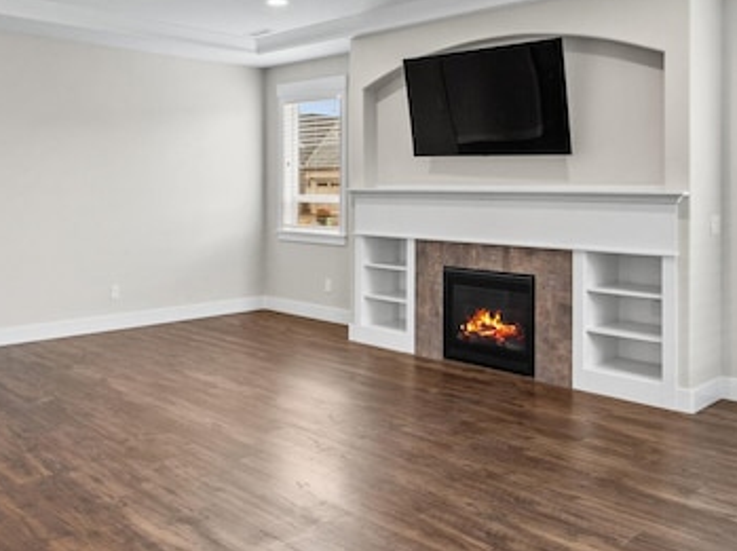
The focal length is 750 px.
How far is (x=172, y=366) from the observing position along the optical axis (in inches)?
217

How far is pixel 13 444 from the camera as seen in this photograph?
3864 millimetres

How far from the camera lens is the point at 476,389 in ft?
16.9

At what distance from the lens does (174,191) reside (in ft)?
23.6

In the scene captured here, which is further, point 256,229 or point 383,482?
point 256,229

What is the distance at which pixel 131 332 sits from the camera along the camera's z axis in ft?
22.0

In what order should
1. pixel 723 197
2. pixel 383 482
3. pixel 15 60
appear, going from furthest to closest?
pixel 15 60, pixel 723 197, pixel 383 482

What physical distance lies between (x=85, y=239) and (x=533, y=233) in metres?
3.88

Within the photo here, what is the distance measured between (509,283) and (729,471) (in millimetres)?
2081

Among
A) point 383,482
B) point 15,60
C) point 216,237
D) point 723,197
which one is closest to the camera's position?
point 383,482

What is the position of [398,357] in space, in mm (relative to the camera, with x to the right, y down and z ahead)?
(219, 631, 6044)

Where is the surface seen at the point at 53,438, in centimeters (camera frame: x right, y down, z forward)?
(-168, 86, 397)

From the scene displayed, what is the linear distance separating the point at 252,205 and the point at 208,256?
782 millimetres

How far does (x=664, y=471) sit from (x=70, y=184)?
5097mm

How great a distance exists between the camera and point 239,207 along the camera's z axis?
7.82 meters

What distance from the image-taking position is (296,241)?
7.76m

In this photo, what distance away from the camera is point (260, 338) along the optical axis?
6.58m

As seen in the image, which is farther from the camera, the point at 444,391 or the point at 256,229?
the point at 256,229

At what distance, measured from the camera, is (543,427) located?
439 cm

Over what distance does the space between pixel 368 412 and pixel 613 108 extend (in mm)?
2568

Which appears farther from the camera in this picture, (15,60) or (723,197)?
(15,60)

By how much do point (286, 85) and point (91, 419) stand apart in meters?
4.44

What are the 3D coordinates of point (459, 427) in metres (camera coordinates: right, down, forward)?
(0.49, 0.83, 4.33)
